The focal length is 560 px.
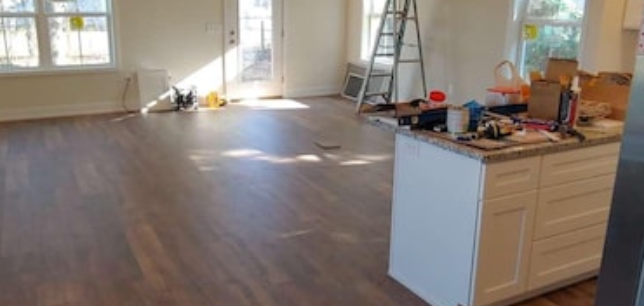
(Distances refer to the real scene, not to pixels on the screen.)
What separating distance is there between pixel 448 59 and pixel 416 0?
923 millimetres

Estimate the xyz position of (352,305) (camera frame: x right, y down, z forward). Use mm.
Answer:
(143, 732, 2706)

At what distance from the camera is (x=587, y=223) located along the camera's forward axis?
2.79 metres

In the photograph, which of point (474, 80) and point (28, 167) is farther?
point (474, 80)

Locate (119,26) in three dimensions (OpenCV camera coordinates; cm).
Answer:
(-253, -157, 683)

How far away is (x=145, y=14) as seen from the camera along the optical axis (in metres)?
6.96

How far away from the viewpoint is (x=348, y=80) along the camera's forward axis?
8267mm

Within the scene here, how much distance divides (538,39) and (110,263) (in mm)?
4400

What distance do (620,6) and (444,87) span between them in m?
2.25

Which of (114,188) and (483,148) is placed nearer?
(483,148)

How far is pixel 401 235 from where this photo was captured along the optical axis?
2.86 meters

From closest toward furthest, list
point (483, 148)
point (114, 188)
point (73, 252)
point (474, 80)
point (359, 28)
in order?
1. point (483, 148)
2. point (73, 252)
3. point (114, 188)
4. point (474, 80)
5. point (359, 28)

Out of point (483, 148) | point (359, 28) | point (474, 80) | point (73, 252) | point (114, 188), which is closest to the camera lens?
point (483, 148)

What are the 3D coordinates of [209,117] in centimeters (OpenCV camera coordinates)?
(-140, -44, 686)

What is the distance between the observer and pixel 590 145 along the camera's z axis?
2.62 metres

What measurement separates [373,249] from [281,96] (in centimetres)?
518

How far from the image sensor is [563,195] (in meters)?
2.63

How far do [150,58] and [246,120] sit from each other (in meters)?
1.61

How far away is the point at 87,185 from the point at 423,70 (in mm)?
4212

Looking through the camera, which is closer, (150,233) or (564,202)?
(564,202)

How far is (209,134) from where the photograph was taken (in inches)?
236

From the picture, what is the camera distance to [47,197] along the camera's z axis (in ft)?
13.2

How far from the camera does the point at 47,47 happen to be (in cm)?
654
